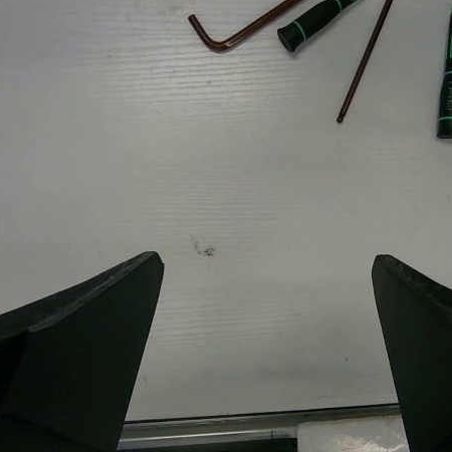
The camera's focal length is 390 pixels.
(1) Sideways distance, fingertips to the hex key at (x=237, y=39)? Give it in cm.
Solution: left 2.8
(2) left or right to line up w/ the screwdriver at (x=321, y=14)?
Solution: right
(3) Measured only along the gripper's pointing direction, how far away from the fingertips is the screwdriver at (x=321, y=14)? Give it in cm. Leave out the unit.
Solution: 21.0
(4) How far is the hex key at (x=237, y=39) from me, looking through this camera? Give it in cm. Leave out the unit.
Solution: 29.2
